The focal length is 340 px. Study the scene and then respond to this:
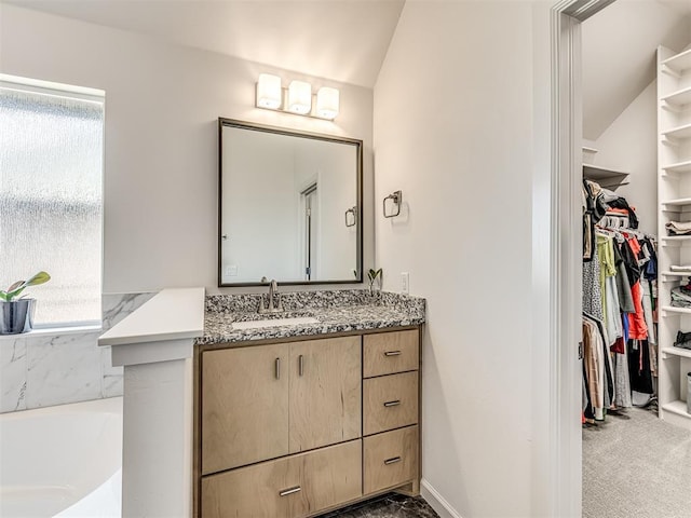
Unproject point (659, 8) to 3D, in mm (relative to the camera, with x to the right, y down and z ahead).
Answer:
(2120, -1697, 2283)

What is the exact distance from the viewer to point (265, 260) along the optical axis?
2.06 meters

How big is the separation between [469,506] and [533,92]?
169cm

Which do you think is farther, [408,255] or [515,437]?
[408,255]

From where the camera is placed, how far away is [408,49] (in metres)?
1.95

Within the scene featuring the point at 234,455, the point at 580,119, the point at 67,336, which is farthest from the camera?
the point at 67,336

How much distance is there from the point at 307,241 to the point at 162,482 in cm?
149

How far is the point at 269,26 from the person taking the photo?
193 centimetres

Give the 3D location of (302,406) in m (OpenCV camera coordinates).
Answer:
(-0.19, 0.67, 1.53)

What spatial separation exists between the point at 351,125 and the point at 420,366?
1601 mm

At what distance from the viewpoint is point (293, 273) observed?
2.12 meters

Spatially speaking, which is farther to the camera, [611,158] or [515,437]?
[611,158]

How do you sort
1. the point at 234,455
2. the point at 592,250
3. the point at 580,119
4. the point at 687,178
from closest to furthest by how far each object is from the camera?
the point at 580,119
the point at 234,455
the point at 592,250
the point at 687,178

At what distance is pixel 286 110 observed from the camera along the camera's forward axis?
211 centimetres

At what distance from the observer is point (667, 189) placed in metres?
2.54

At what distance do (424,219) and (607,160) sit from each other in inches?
86.3

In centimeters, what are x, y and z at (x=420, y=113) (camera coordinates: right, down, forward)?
(40, -78, 181)

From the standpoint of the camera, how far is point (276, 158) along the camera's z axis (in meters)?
2.09

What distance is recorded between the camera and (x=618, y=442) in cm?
217

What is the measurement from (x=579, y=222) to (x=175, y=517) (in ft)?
4.88

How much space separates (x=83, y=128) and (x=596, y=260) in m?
3.30

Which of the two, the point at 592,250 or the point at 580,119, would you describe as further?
the point at 592,250

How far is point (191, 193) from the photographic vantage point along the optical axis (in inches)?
75.4
